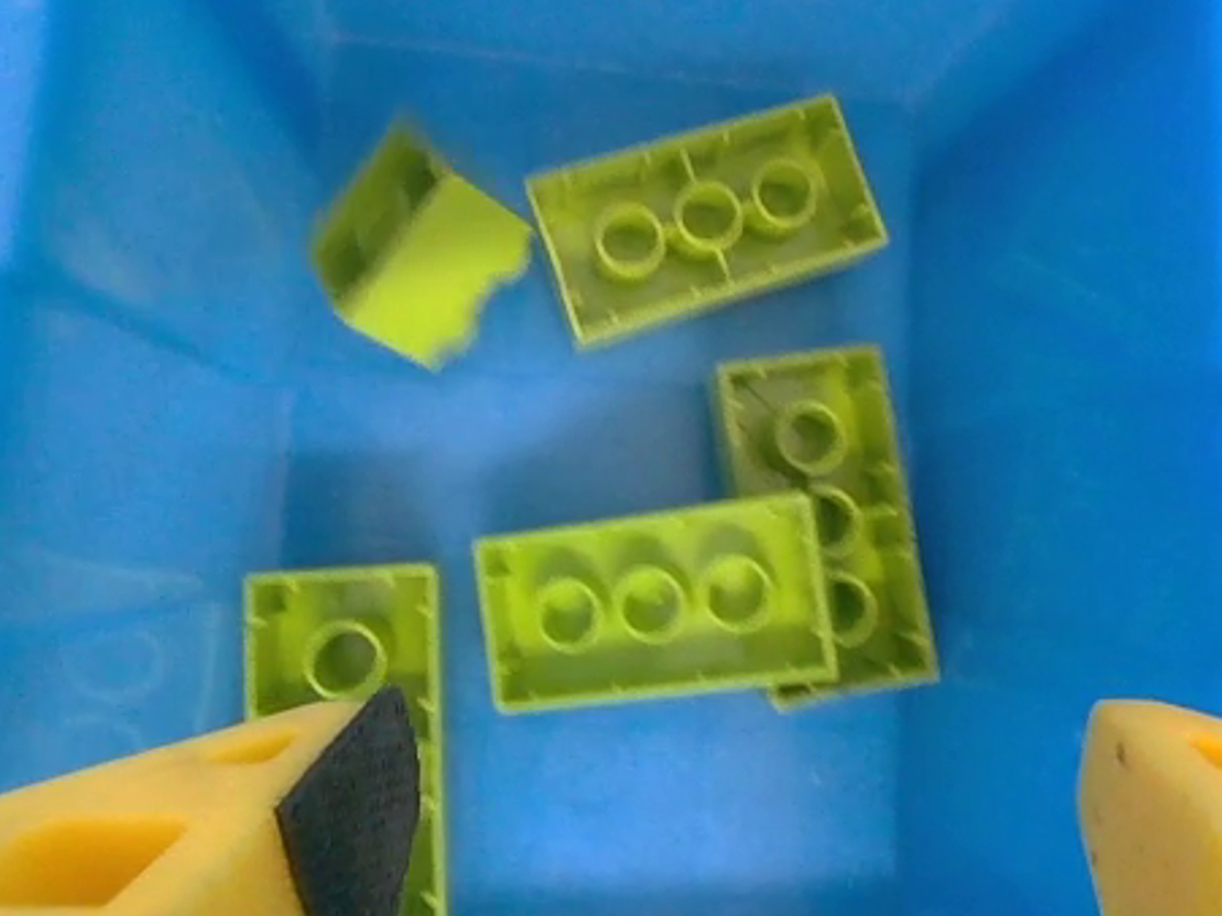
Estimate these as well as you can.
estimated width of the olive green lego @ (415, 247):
31 mm
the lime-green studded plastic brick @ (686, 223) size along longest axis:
62 mm
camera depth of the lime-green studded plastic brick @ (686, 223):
204 mm
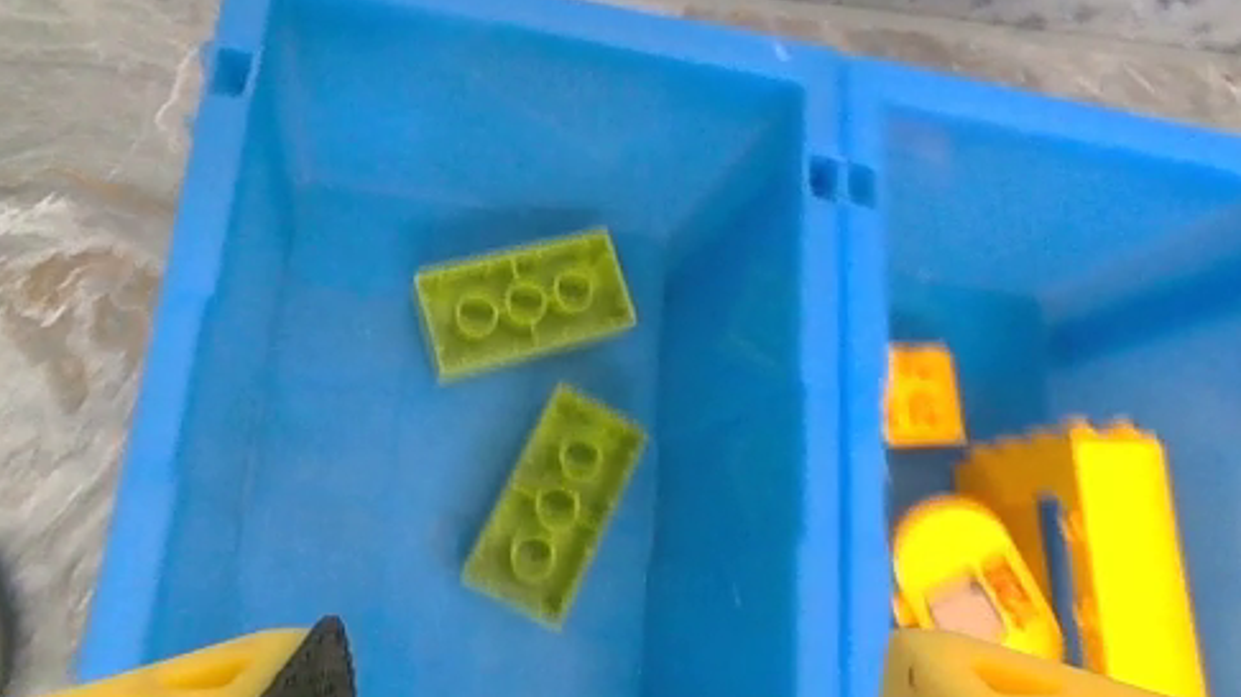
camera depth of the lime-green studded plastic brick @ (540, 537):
294 mm
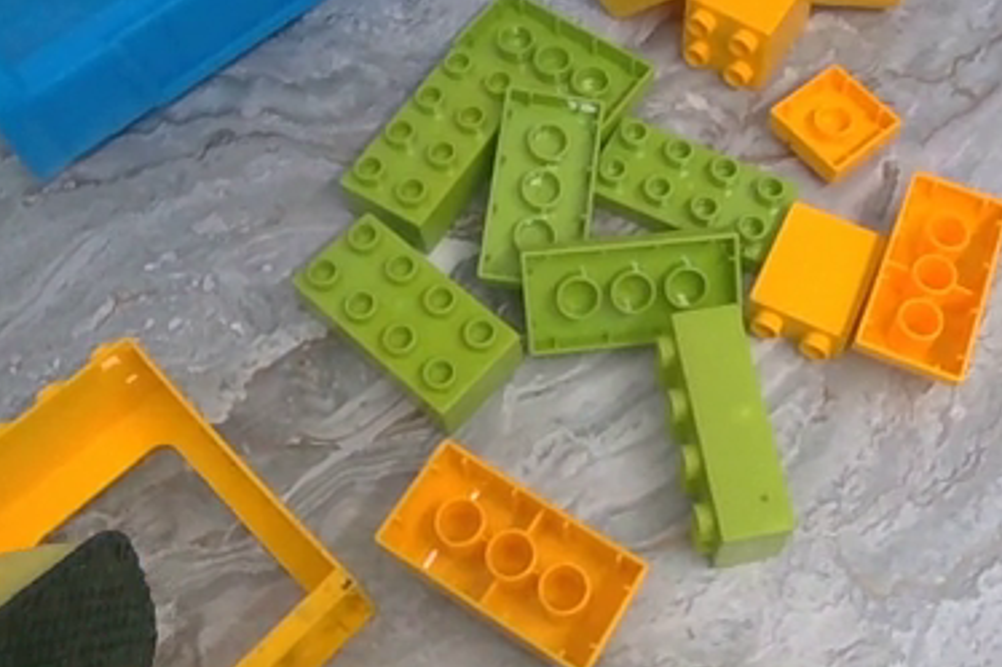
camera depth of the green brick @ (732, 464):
271 mm
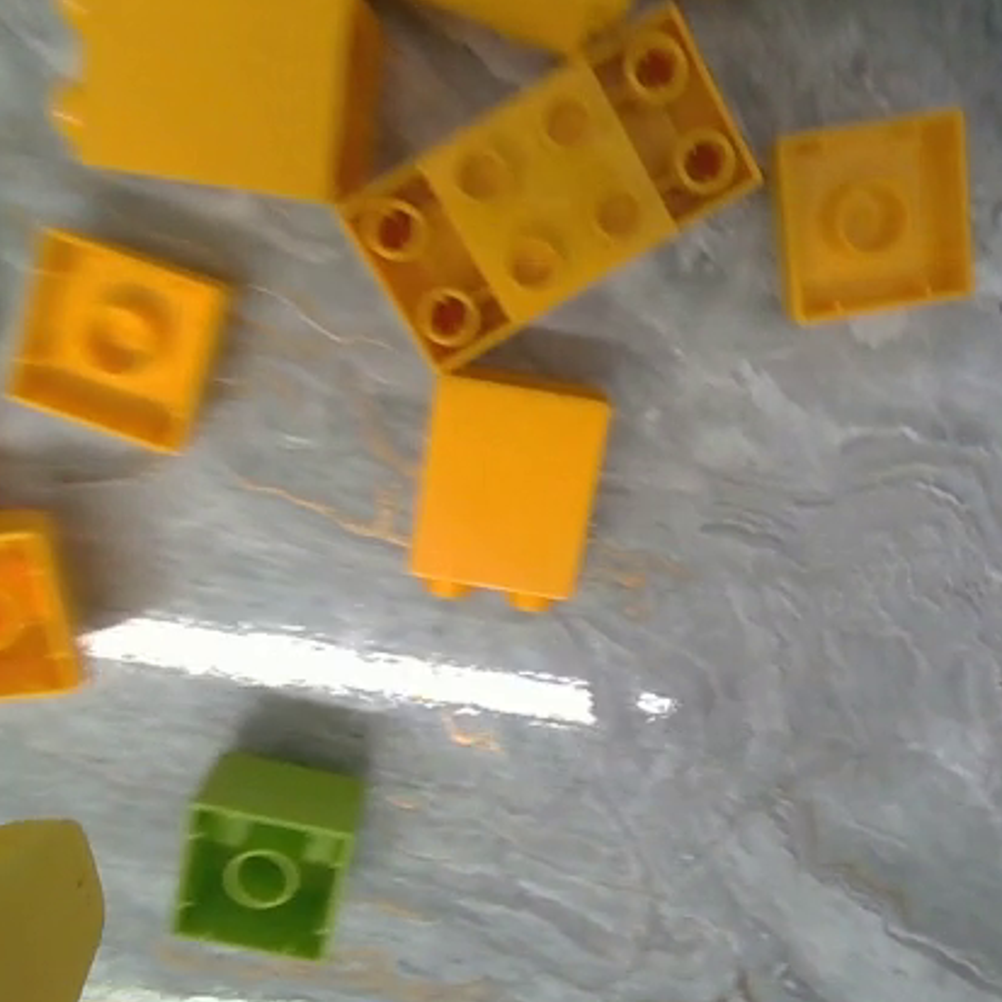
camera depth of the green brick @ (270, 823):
183 mm
